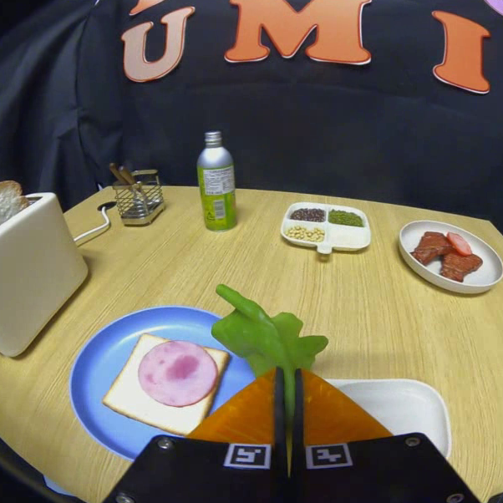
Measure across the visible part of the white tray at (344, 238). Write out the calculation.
Physical size: about 16.3 cm
Edge pixels: (281, 223), (370, 234)
Size in pixels = sqrt((370 - 281)^2 + (234 - 223)^2) = 90 px
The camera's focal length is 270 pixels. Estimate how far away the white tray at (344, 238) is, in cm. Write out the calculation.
Depth = focal length * physical size / size in pixels = 270 * 16.3 / 90 = 48.9 cm
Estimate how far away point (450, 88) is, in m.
0.44
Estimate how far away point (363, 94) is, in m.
0.52
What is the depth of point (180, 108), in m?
0.64
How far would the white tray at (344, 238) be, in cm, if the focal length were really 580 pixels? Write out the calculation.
Depth = focal length * physical size / size in pixels = 580 * 16.3 / 90 = 105.0 cm
